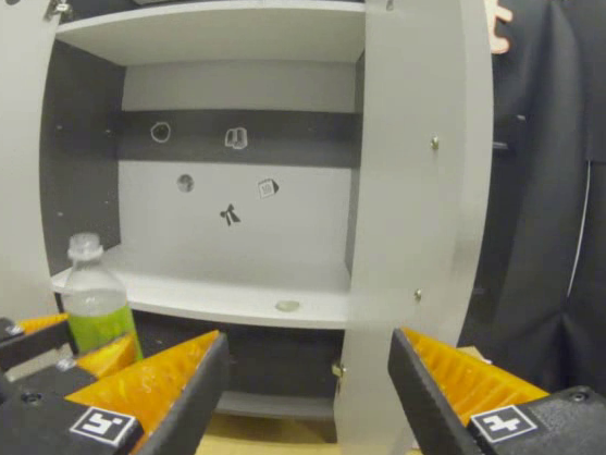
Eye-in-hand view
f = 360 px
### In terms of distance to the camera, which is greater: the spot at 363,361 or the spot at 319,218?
The spot at 319,218 is the farther one.

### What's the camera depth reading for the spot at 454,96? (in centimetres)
That's 15.3 centimeters.

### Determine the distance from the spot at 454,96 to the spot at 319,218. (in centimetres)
Roughly 52.2 centimeters.

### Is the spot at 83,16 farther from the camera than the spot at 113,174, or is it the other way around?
The spot at 113,174, by depth.

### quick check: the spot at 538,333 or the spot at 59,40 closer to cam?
The nearer one is the spot at 59,40.

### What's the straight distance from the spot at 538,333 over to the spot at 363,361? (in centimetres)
107.9 centimeters

